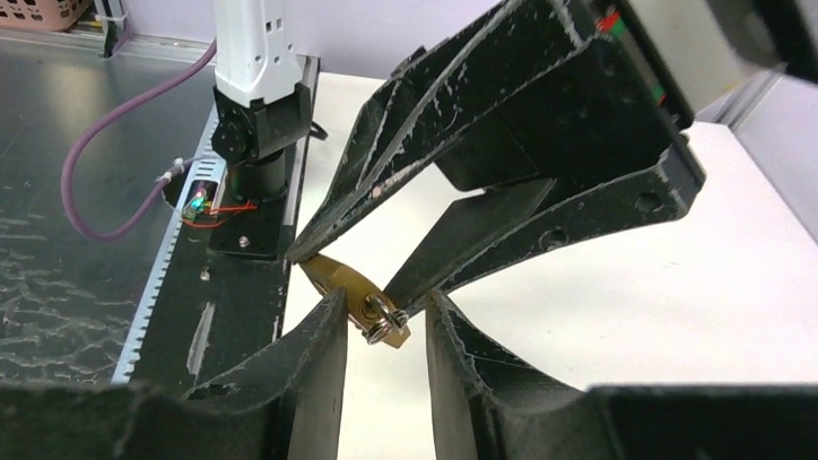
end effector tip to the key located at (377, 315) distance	10 millimetres
